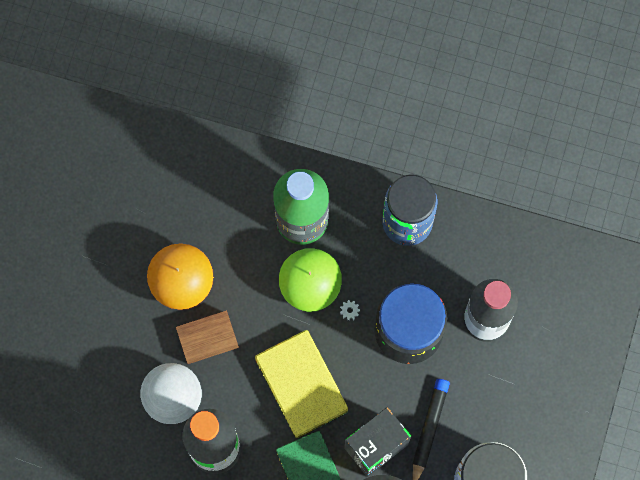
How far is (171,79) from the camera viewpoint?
3.198m

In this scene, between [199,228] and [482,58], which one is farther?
[482,58]

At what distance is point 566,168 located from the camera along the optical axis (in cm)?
316.6

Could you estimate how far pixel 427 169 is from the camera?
3166 millimetres

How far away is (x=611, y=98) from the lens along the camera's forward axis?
3.190 metres

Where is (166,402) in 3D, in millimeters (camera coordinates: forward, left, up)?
(2379, 178, -189)

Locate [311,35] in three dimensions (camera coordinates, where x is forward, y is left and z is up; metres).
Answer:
(3.212, 0.013, 0.321)

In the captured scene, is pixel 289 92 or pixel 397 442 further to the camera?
pixel 289 92

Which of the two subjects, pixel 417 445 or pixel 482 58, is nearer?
pixel 417 445

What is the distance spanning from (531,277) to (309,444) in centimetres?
33.9

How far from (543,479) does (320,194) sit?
433 mm

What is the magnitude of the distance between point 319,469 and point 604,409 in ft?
1.145

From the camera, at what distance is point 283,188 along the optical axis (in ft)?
7.725

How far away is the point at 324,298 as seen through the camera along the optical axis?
2.419 metres

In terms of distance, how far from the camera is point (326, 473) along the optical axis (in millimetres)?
2404

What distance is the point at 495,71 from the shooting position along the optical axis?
10.496 feet

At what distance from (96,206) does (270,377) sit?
0.303 meters
